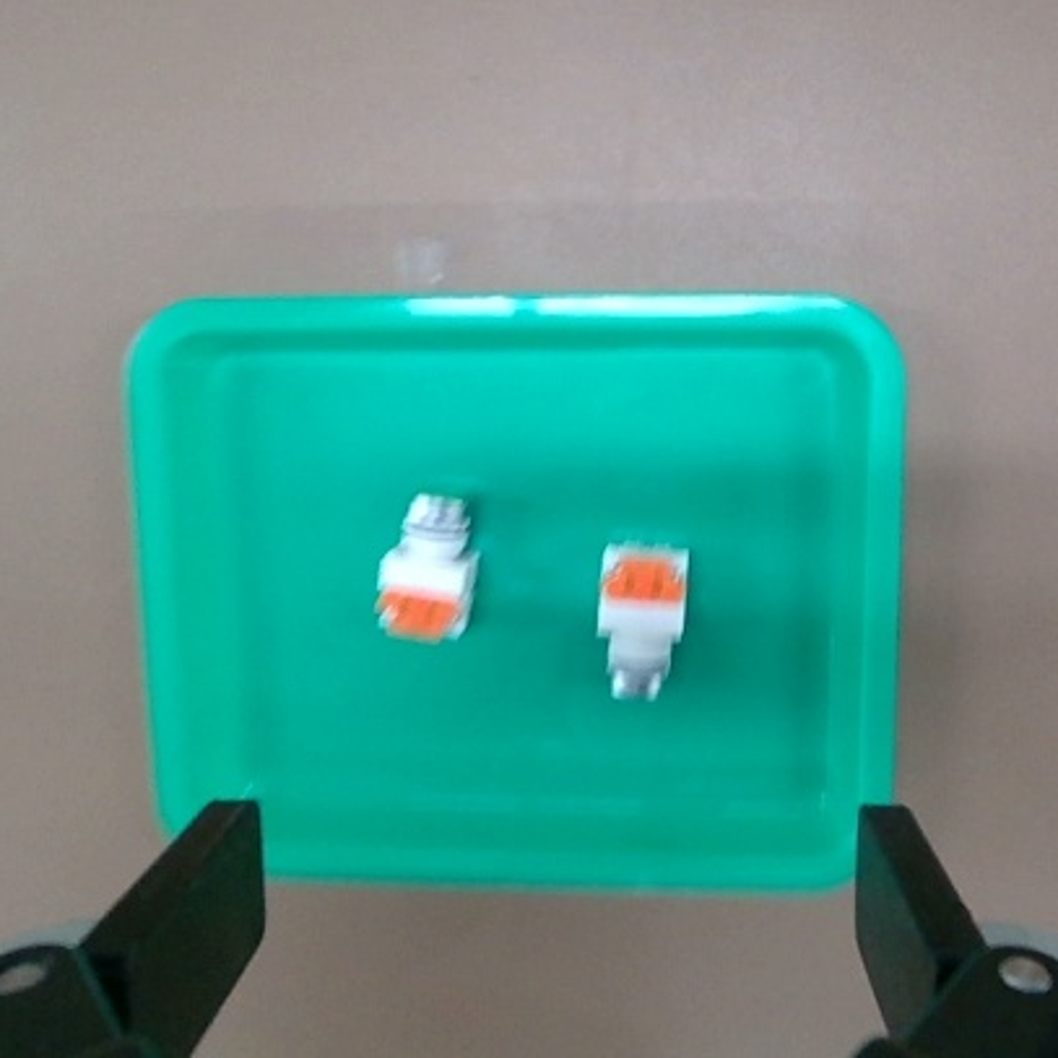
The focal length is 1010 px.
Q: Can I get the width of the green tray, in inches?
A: 13.1 inches
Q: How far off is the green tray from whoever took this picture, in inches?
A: 18.1 inches
